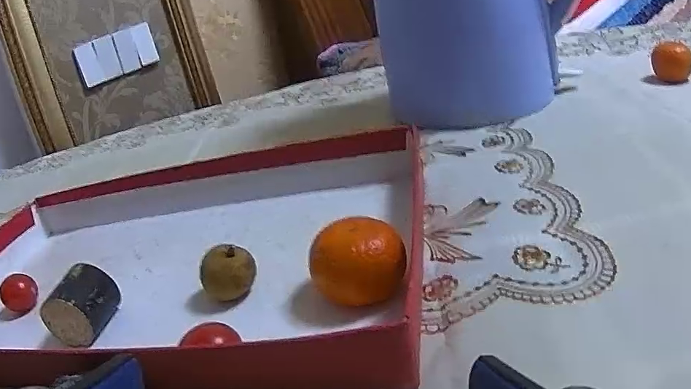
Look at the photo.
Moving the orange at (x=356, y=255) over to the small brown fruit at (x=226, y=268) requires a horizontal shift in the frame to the left.
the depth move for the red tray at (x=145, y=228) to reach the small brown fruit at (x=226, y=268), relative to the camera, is closer
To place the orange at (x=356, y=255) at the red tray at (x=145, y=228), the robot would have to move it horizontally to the left in the image.
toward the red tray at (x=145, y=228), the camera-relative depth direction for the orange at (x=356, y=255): farther
